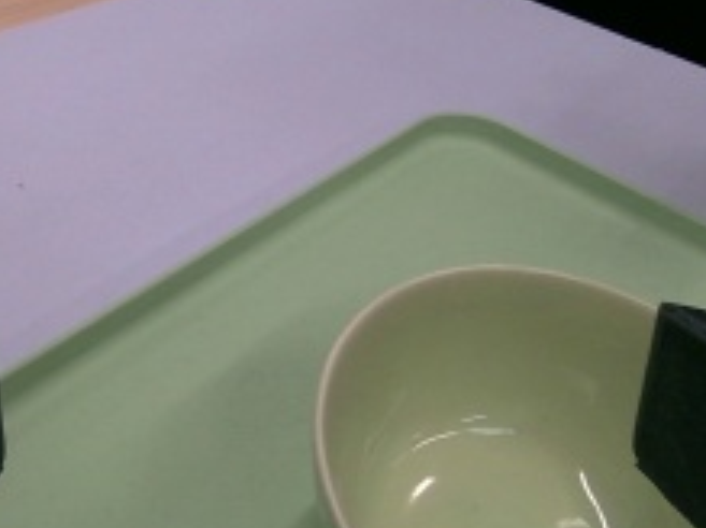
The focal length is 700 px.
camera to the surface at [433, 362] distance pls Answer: About 21.8 centimetres.
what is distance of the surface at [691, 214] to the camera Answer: About 34.9 centimetres.
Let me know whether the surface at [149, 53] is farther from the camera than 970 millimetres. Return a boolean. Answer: False
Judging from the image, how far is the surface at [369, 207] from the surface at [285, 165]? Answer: About 4.8 centimetres.
